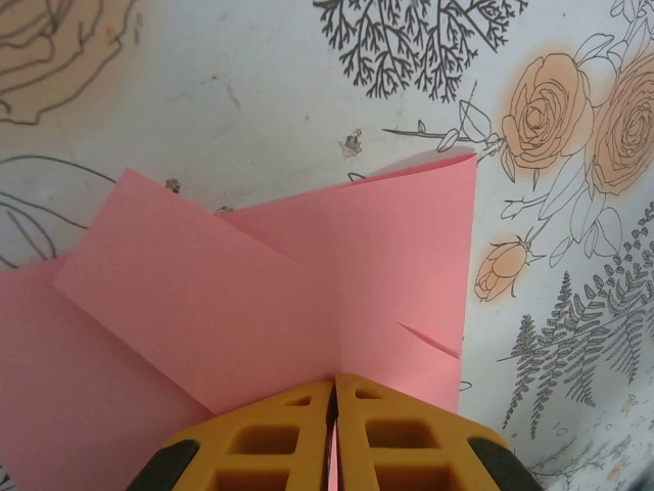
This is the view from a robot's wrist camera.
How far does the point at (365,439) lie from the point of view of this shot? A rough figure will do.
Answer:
around 0.06 meters
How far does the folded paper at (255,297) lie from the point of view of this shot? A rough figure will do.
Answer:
around 0.07 meters
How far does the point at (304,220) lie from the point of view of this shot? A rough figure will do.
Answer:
around 0.07 meters
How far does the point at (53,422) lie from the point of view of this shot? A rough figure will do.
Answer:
around 0.06 meters
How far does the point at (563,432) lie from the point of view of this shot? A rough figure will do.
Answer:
around 0.17 meters
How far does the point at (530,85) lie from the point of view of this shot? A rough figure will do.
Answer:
around 0.09 meters
